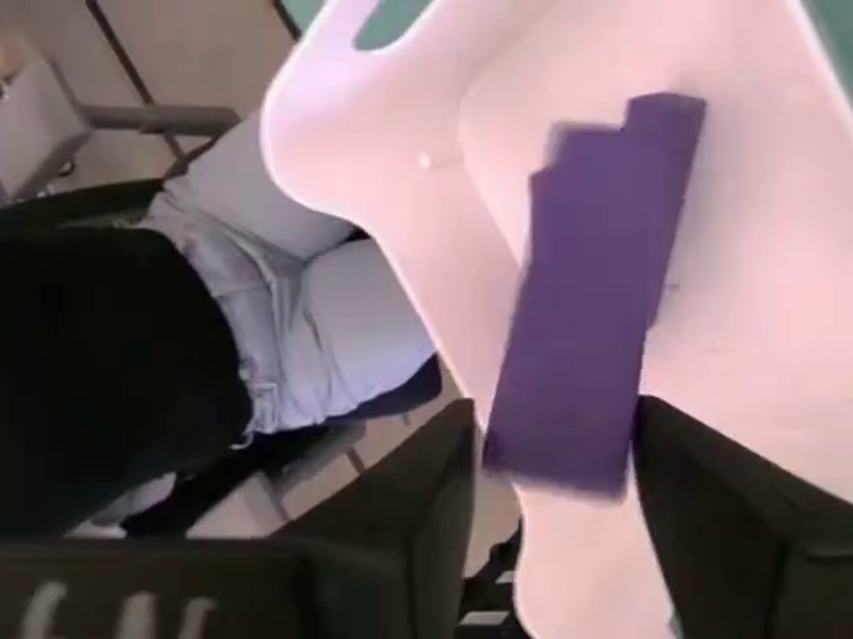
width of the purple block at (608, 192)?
0.027 m
